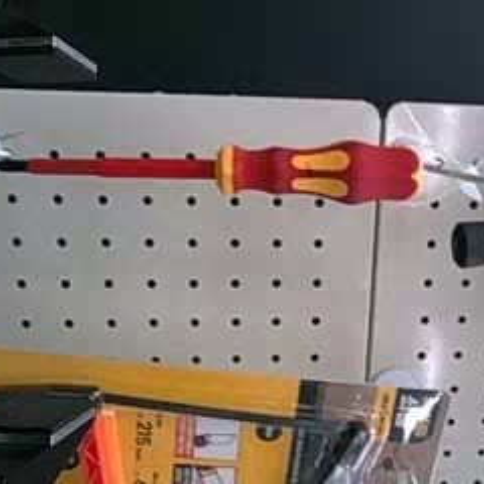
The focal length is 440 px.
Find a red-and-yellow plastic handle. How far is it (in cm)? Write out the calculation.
Pixel: (351, 172)
Edges: (216, 172), (424, 172)
Size in the image = 424 - 216 = 208 px
Actual size ≈ 10.0 cm
Depth = focal length × actual size / size in the image = 440 × 10.0 / 208 = 21.2 cm
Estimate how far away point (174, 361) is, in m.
0.319
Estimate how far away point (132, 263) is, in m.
0.301
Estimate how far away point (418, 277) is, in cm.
32.3
